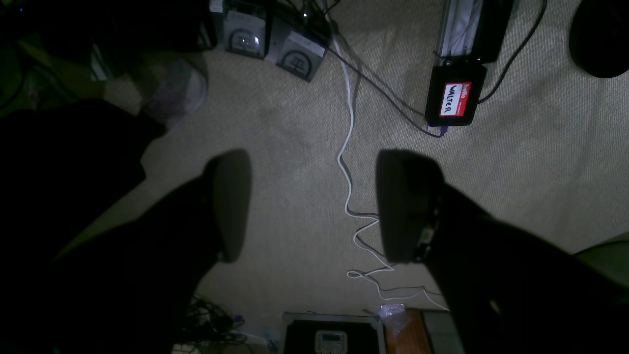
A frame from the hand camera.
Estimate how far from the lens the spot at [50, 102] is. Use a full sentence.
The spot at [50, 102] has a depth from the camera of 26.7in.
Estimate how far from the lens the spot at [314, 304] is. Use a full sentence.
The spot at [314, 304] has a depth from the camera of 54.4in.
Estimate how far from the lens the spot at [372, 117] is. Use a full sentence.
The spot at [372, 117] has a depth from the camera of 29.0in.
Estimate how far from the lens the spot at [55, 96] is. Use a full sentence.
The spot at [55, 96] has a depth from the camera of 26.5in.
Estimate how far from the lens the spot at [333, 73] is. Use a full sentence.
The spot at [333, 73] has a depth from the camera of 26.6in.
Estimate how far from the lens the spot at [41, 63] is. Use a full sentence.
The spot at [41, 63] has a depth from the camera of 25.3in.
